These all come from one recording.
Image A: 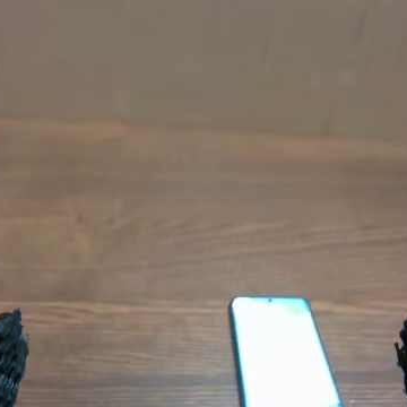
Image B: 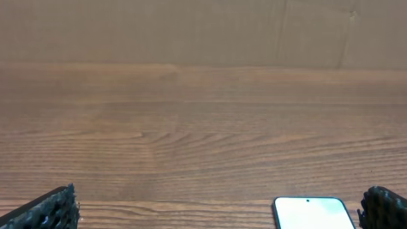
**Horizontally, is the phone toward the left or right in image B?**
right

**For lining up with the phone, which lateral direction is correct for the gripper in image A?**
right

